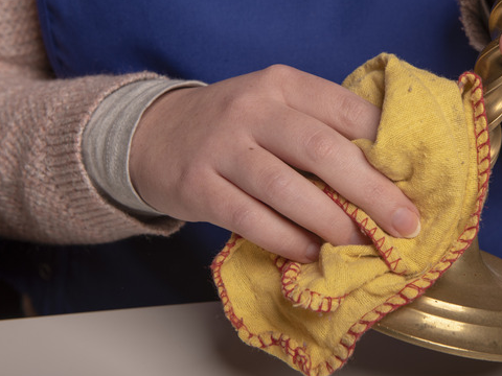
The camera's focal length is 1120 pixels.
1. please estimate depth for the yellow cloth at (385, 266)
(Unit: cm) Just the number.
65.5
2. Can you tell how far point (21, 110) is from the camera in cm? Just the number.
82.9
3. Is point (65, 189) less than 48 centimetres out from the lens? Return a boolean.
false
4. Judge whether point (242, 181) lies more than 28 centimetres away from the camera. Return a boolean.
true
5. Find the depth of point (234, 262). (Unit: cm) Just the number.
69.6
